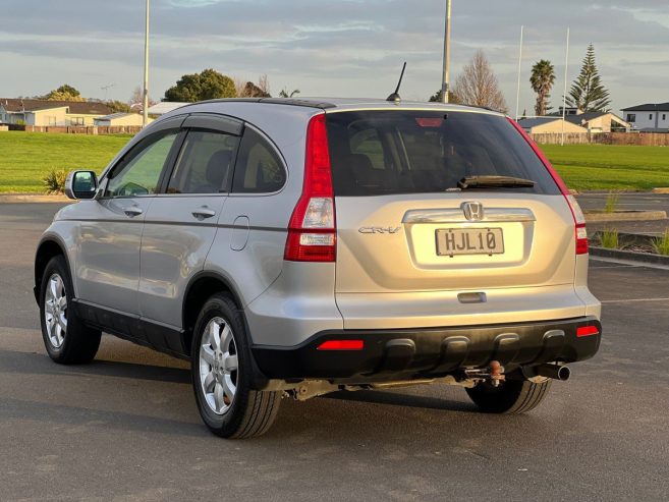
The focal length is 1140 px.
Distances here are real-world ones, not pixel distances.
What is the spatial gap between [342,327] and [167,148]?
240 cm

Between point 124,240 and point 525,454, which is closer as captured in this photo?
point 525,454

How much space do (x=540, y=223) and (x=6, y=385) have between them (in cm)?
368

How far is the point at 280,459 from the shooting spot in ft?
18.8

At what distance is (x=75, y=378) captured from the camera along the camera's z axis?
7.80 metres

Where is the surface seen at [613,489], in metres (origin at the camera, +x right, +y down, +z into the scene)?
(1.29, 1.10, 5.29)

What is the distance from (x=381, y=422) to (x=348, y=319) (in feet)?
4.36

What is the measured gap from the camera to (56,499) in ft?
16.4

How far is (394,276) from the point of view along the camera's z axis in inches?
220

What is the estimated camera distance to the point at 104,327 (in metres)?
7.56

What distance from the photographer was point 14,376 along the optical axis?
776cm

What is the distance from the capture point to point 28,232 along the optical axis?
19.2m

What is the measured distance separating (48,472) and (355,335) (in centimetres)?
159

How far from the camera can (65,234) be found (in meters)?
8.15

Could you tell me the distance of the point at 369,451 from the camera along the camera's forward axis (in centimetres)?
592

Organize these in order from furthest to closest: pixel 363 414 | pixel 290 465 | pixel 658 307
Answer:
1. pixel 658 307
2. pixel 363 414
3. pixel 290 465

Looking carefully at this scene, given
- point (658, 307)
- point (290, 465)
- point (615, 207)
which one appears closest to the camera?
point (290, 465)

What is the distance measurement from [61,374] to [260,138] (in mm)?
2736

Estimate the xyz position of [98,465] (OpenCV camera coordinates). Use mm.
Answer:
(-1148, 1044, 5562)

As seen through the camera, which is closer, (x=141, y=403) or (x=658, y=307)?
(x=141, y=403)

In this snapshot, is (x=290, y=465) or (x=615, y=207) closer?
(x=290, y=465)

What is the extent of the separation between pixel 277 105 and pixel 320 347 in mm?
1508

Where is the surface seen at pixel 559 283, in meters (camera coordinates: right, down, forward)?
(1.19, 0.17, 6.04)
